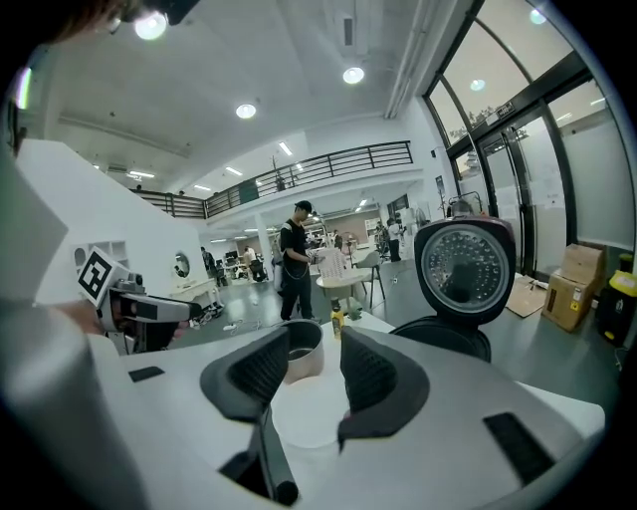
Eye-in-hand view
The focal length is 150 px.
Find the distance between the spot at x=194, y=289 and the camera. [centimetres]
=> The spot at x=194, y=289 sits about 256.5 cm away.
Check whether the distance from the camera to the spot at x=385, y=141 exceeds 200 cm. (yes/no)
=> Yes
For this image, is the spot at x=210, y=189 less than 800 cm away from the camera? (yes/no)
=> Yes
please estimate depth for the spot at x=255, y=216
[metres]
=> The spot at x=255, y=216 sits about 4.569 m away.
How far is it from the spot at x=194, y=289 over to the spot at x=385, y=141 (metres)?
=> 6.321 m
